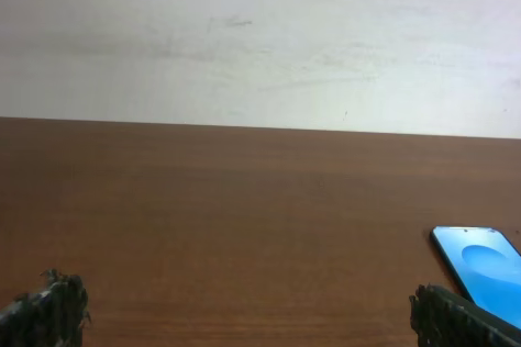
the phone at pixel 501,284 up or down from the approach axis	down
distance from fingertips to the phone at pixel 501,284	32.1cm
